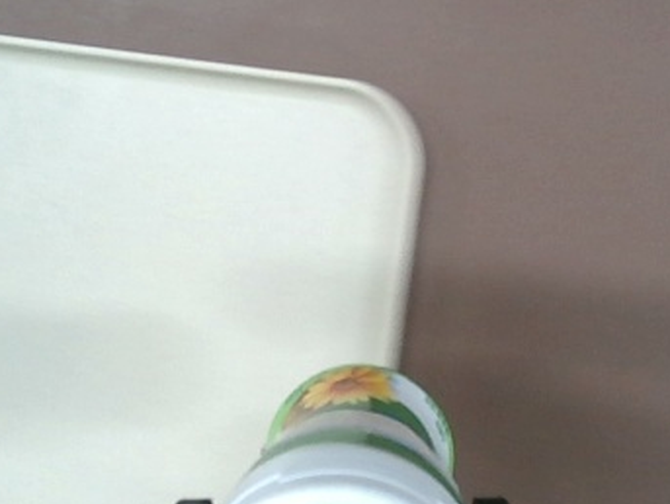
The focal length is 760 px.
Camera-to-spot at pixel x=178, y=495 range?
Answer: 0.35 m.
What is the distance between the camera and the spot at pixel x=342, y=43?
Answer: 0.32 m.
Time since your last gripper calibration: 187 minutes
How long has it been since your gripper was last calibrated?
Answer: 187 minutes
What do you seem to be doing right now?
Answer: I seem to be moving a container with a flower on its label at the edge of a tray.
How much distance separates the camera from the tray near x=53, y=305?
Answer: 0.34 m.
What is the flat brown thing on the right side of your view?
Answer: It is a plain surface, probably a tabletop.
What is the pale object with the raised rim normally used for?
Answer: It is normally used for holding or carrying things.
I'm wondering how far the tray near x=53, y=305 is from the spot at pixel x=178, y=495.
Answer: 0.10 m.
